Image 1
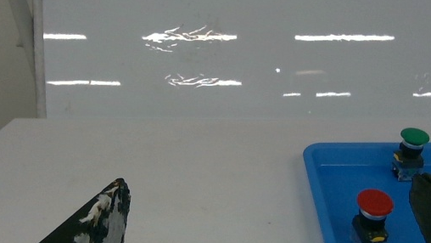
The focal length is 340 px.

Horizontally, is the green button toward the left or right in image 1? right
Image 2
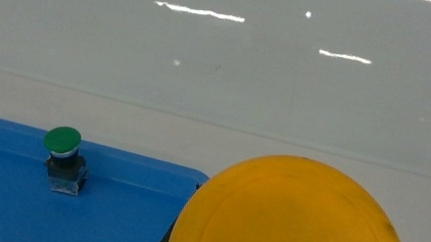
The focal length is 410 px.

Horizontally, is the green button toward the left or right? left
